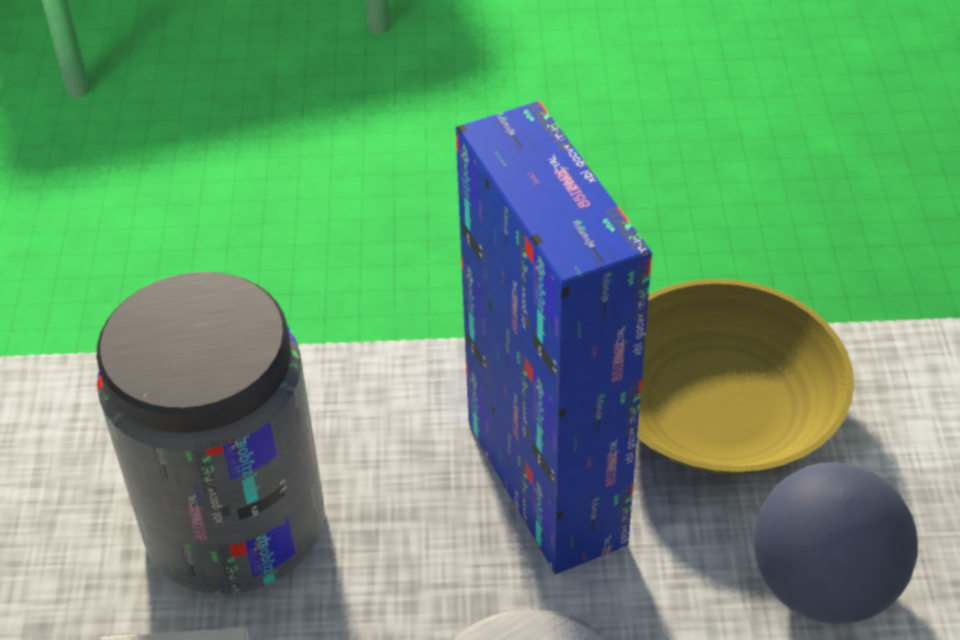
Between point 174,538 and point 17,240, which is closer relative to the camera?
point 174,538

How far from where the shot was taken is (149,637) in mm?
639

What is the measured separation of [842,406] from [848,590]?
0.111m

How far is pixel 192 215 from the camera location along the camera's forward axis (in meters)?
1.800

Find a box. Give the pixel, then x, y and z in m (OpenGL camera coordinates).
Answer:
(551, 331), at (0.026, -0.004, -0.590)

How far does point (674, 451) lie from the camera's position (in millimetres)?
729

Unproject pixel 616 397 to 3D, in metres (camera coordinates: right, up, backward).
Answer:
(0.053, -0.030, -0.624)

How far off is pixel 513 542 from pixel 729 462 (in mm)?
106

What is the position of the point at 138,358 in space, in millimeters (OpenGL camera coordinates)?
(-132, -15, -620)

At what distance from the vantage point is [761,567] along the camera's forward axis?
66.1 cm

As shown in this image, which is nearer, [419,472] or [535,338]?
[535,338]

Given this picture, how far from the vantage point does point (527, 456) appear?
677 millimetres

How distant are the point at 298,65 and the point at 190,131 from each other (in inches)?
6.66

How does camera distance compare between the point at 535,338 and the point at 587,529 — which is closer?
the point at 535,338

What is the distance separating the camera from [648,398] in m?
0.757

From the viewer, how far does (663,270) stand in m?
1.726

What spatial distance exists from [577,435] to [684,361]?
0.157 metres

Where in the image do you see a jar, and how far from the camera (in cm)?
[212, 430], 61.5 cm

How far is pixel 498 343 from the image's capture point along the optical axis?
662 millimetres
